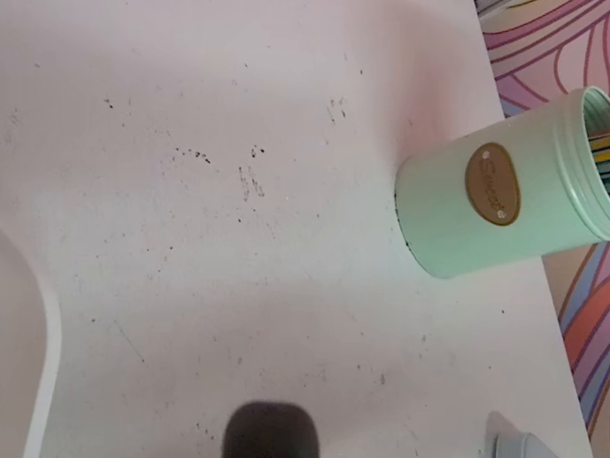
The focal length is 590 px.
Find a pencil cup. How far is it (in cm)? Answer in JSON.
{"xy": [505, 196], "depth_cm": 43.1}
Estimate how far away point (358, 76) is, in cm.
52.1
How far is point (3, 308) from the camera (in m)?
0.249
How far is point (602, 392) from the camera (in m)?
0.657
